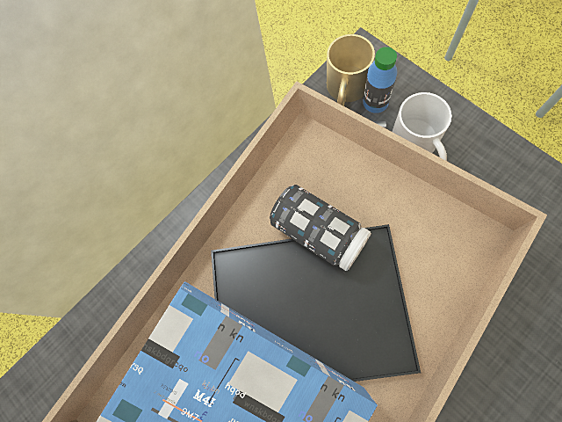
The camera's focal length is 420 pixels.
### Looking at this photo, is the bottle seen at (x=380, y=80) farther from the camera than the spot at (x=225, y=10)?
no

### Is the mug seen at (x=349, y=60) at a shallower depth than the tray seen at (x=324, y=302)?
no

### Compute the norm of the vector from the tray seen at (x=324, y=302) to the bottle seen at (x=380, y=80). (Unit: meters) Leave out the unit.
0.34

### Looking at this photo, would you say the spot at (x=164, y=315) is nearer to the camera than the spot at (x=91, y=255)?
yes

